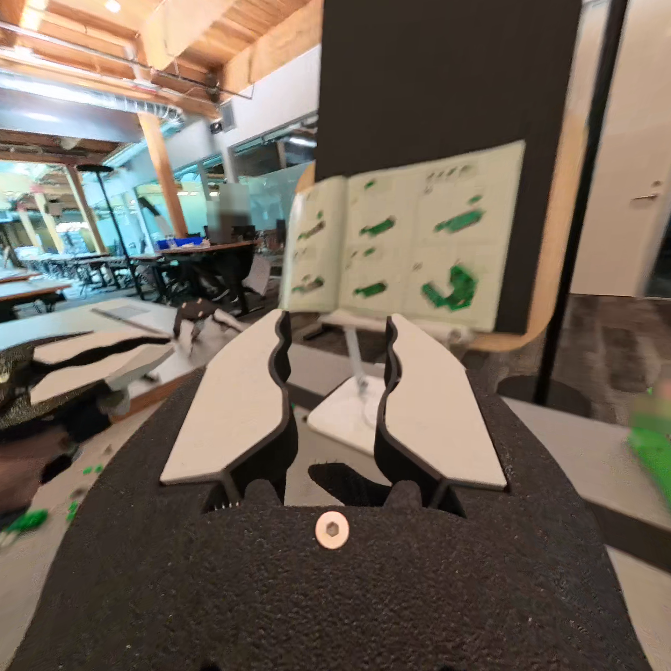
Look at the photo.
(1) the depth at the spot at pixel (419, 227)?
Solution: 1.0 ft
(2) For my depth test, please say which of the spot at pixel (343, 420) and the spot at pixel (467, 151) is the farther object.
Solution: the spot at pixel (343, 420)
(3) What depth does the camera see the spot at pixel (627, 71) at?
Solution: 7.4 ft
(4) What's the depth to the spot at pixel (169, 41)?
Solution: 11.0 ft
